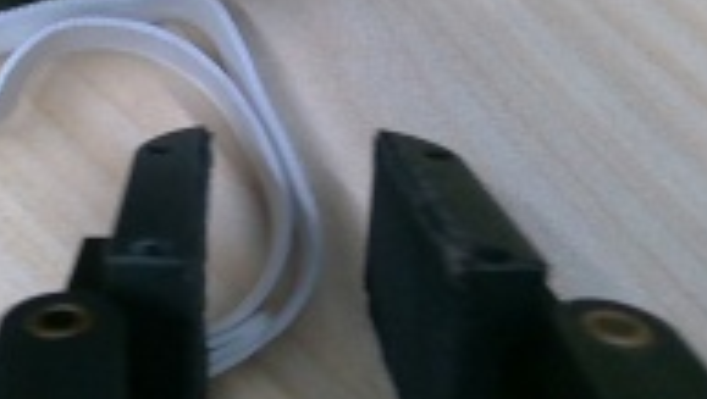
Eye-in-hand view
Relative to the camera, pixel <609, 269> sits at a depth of 5.1 in.
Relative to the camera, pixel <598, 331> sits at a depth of 2.9 in.
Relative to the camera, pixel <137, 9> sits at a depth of 4.6 in.
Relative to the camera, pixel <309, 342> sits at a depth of 4.7 in.
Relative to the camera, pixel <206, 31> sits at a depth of 4.8 in.
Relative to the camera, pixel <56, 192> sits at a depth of 4.5 in.
